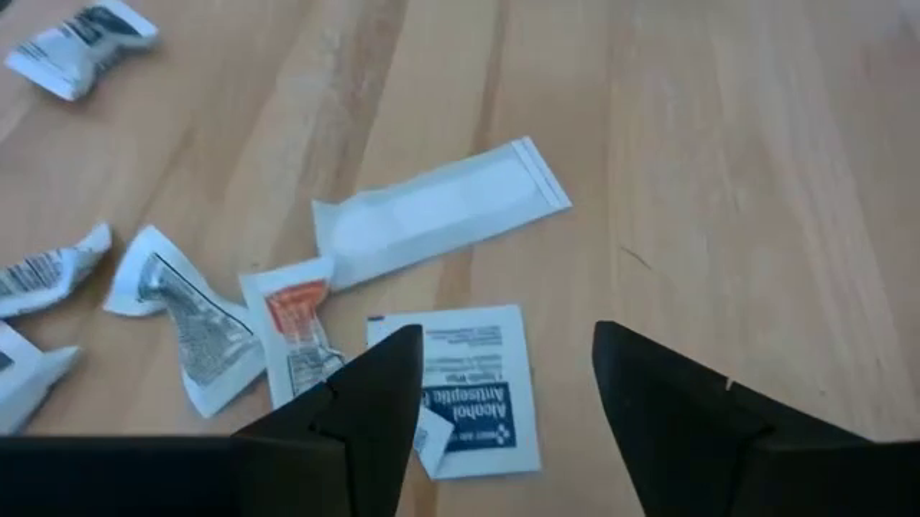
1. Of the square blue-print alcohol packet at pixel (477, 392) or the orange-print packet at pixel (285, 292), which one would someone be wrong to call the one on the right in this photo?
The orange-print packet
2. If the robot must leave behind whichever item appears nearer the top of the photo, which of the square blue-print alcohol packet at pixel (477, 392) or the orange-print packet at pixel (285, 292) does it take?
The square blue-print alcohol packet
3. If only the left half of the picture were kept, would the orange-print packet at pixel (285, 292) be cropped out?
No
